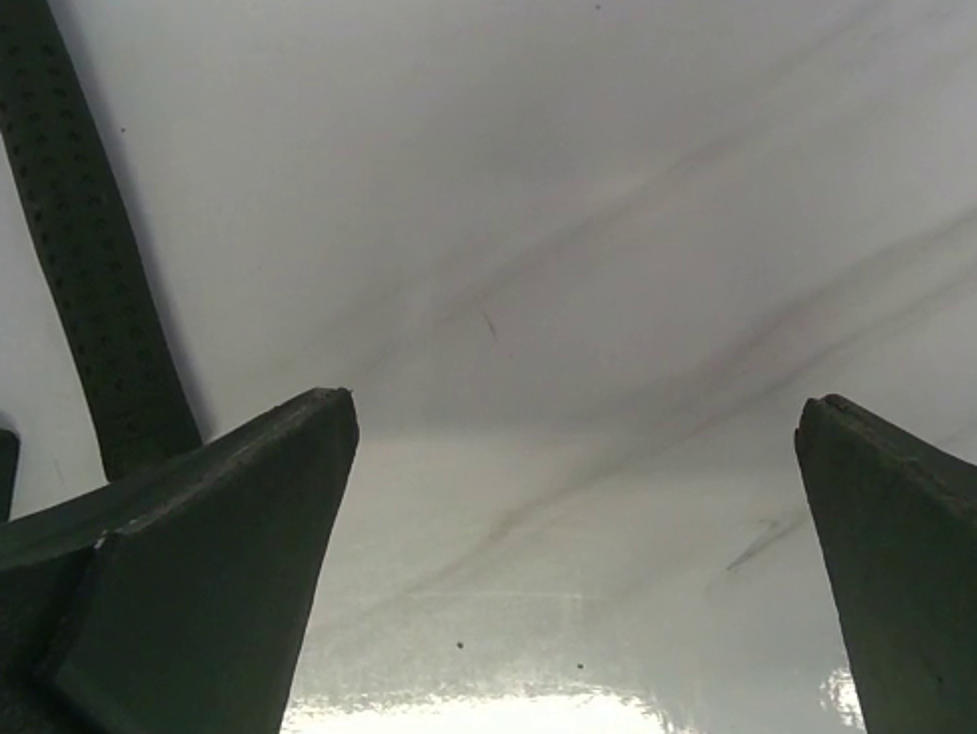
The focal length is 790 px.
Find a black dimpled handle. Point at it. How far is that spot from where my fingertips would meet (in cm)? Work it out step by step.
Where the fingertips would meet: pixel (561, 410), depth ≈ 14.9 cm
Black dimpled handle: pixel (86, 245), depth ≈ 17.4 cm
Forward = object depth - fingertip depth = 17.4 - 14.9 = 2.5 cm
Right of the fingertips ≈ -10.7 cm
Down from the fingertips ≈ -3.4 cm
Total distance = √(forward² + right² + down²) = √(2.5² + (-10.7)² + (-3.4)²) = 11.5 cm
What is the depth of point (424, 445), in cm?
18.4
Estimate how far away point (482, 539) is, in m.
0.18
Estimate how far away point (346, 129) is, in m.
0.18
